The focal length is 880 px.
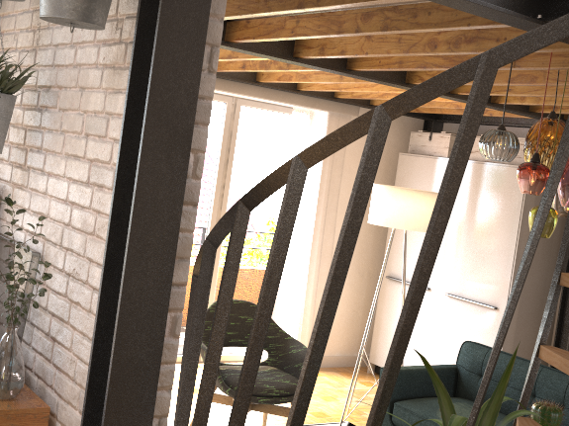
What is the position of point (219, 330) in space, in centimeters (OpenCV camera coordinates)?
(-17, 31, 230)

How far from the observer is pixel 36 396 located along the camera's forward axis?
273 centimetres

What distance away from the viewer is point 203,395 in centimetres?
234

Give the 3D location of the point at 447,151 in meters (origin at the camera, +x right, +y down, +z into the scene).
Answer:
(1.37, -0.51, 7.28)

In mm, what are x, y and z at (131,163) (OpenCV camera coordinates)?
(-389, -126, 2246)

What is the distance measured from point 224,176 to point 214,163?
5.6 inches

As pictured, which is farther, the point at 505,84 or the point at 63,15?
the point at 505,84

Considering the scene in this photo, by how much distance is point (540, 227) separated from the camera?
174 centimetres

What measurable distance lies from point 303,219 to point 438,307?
1.35 m

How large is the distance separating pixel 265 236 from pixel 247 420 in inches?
80.3

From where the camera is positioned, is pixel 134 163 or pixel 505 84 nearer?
pixel 134 163

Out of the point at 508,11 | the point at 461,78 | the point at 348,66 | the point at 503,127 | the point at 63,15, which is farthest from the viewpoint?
the point at 348,66

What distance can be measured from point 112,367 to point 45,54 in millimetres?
1369

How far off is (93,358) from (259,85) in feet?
16.1

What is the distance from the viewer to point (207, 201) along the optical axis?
23.9ft

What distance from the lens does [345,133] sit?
195 cm

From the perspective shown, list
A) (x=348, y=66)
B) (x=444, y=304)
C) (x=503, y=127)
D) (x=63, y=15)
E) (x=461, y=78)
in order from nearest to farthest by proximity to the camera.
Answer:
(x=461, y=78)
(x=63, y=15)
(x=503, y=127)
(x=348, y=66)
(x=444, y=304)

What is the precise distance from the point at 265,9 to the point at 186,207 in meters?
1.53

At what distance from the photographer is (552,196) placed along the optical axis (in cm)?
173

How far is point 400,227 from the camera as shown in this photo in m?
5.89

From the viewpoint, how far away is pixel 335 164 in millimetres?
7655

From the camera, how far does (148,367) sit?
2208 mm
